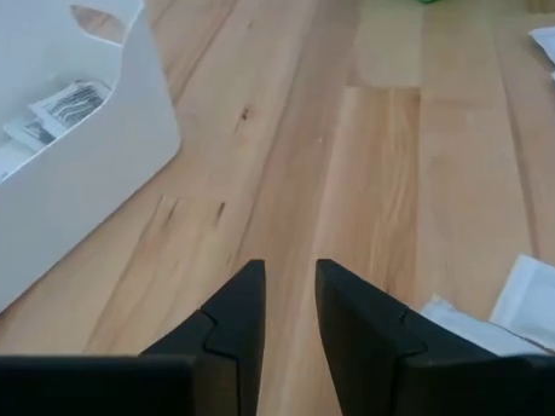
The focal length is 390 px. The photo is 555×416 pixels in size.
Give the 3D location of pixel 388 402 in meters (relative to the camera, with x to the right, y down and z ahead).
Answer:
(0.018, 0.031, 0.063)

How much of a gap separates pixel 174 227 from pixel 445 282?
0.128 m

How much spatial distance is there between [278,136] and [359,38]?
0.368 ft

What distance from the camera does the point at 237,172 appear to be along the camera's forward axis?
21.8 centimetres

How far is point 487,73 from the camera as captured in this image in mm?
237

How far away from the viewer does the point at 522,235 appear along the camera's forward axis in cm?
16.8

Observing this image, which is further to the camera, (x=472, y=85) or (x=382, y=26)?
(x=382, y=26)

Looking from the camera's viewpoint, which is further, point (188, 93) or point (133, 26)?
point (188, 93)

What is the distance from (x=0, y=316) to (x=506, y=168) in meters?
0.253

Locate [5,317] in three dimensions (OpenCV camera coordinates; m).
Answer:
(-0.131, 0.053, 0.180)

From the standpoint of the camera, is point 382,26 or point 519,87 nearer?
point 519,87

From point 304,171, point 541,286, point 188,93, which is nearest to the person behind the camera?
point 541,286

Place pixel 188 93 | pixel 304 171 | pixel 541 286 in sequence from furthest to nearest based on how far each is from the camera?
pixel 188 93, pixel 304 171, pixel 541 286

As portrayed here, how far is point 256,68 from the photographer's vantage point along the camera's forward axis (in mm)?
281

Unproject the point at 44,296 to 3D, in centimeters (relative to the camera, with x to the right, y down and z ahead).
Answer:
(-11.4, 4.3, 18.4)

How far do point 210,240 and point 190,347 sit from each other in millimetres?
133

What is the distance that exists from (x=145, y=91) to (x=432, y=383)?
0.606 ft

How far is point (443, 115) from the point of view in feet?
0.724

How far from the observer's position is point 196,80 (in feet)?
0.932

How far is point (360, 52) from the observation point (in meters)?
0.272

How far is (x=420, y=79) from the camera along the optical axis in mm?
244

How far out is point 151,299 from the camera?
0.574 ft
